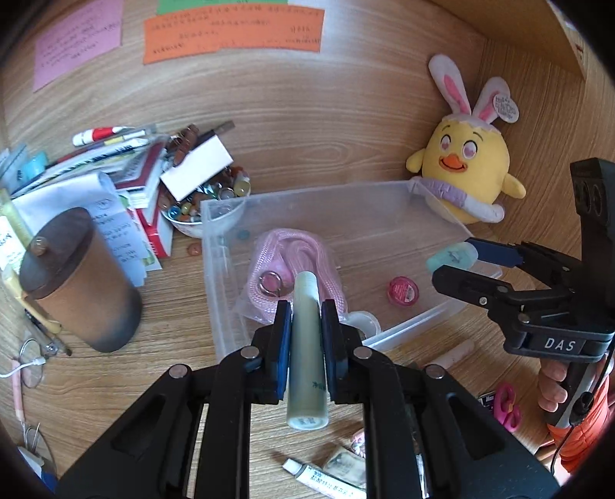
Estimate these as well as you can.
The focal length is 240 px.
depth of point (325, 325) 95 mm
Checking: how far is point (390, 228) from my camera right now? 311 mm
camera to point (272, 225) distance pls 245 mm
does point (186, 275) exceed 290 mm in distance from the camera
True or false? False
Could you work out the distance between point (272, 225) and point (413, 288)? 162 mm
Estimate how far from the lens point (413, 288) is. 226 mm
